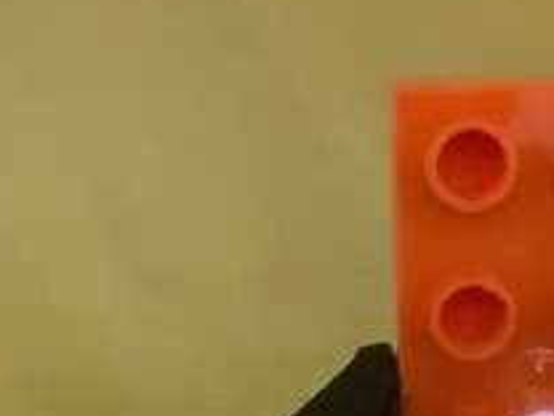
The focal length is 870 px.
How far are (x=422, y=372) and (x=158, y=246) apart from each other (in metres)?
0.153

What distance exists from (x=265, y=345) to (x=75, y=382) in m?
0.061

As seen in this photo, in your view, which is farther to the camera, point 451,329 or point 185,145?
point 185,145

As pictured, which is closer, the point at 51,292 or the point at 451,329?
the point at 451,329

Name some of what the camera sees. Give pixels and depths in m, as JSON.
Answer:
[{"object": "yellow tray", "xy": [123, 150], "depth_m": 0.231}, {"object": "orange block", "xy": [539, 337], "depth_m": 0.091}]

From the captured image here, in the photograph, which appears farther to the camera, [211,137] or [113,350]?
[113,350]

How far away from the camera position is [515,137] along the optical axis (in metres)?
0.089

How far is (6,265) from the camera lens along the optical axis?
255 mm

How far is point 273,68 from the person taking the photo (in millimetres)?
212

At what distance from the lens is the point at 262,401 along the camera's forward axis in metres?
0.250

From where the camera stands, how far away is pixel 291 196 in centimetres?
22.4

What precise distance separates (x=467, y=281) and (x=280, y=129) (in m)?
0.132

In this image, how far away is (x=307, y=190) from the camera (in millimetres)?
222

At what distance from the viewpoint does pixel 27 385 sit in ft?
0.884

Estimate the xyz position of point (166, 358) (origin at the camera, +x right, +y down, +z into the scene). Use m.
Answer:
(-0.030, 0.043, 0.254)

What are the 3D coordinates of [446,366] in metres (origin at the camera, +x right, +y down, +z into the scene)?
(0.019, 0.018, 0.094)

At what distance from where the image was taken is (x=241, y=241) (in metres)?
0.232

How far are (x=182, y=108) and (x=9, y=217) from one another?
0.200ft
